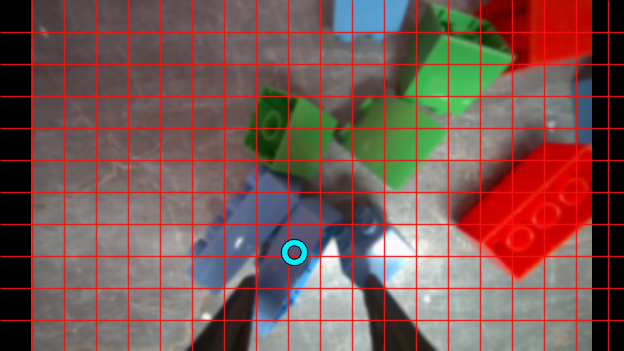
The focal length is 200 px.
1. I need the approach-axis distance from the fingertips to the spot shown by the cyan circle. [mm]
8 millimeters
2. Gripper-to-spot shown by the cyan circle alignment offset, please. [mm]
Left: 6 millimeters, then up: 14 millimeters
